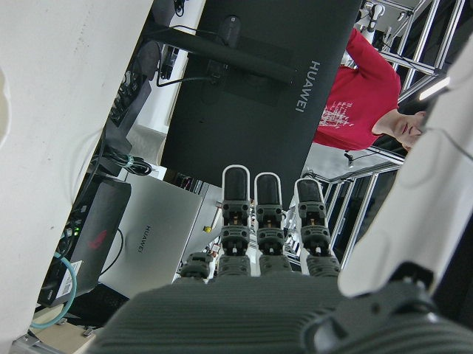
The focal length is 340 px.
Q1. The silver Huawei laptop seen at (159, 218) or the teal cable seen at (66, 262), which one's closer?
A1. Should be the teal cable.

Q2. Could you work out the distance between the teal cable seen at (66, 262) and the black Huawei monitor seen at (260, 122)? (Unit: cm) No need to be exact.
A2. Just about 48 cm.

